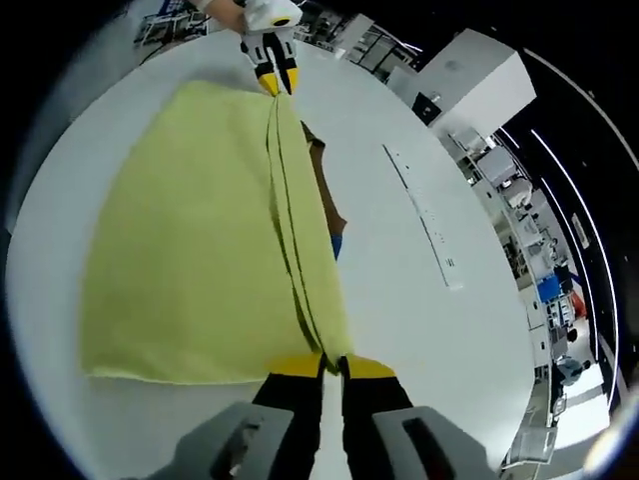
I'd like the distance from the camera to the surface at (x=284, y=368). (Unit: millimetres)
About 84 millimeters.

how far the surface at (x=240, y=350) from the surface at (x=378, y=171)
(Unit: millimetres)
About 289 millimeters.

Relative to the camera, is the surface at (x=298, y=378) farther off than the surface at (x=240, y=350)? Yes or no?
No.

Depth of the surface at (x=378, y=171) from the viewer (millimetres)?
About 292 millimeters.

Pick the farther one: the surface at (x=373, y=148) or the surface at (x=252, y=182).
The surface at (x=373, y=148).

Quick one: depth of the surface at (x=488, y=373) (millimetres)?
About 232 millimeters.

Distance, the surface at (x=298, y=378) to the surface at (x=284, y=368) (millimetres)?
About 10 millimeters.

how far is it the surface at (x=488, y=373) to the surface at (x=373, y=148)
(Unit: millimetres)
About 431 millimeters.

